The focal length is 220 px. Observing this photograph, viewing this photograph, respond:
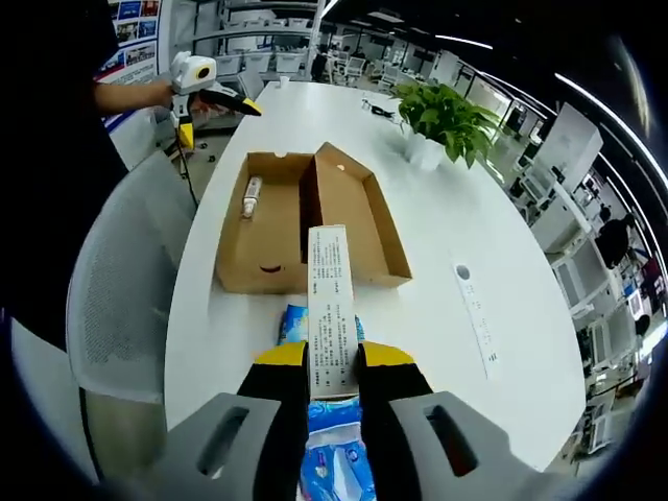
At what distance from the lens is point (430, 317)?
370 mm

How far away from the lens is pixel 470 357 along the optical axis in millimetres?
327

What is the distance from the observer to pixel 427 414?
0.162 feet

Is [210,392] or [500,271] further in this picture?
[500,271]

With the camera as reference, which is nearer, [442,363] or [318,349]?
[318,349]

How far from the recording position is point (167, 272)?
1.091 feet

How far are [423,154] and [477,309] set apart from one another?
523mm

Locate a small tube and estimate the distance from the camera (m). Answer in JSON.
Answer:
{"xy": [251, 194], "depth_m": 0.432}

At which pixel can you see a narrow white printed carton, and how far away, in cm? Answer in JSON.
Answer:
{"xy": [331, 308], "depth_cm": 12.5}

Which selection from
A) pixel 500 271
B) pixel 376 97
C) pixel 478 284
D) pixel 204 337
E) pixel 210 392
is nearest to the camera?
pixel 210 392

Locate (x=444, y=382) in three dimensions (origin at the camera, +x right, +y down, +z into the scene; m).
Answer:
(0.189, 0.235, 0.295)

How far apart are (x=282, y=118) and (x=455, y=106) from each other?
66.5 centimetres

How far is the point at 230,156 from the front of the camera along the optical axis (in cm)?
56.8

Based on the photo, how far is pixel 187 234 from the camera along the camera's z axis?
1.366 feet

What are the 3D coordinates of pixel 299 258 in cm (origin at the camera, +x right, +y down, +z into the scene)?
(-6.5, 2.0, 39.7)

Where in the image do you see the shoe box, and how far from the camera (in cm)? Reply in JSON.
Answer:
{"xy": [303, 224], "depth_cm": 44.7}

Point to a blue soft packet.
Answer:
[332,459]

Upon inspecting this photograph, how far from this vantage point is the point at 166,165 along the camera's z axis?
33.3 cm

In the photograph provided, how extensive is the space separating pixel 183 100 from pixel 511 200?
3.888 m

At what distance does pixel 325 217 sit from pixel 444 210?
0.414 meters

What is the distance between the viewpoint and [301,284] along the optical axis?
0.324m
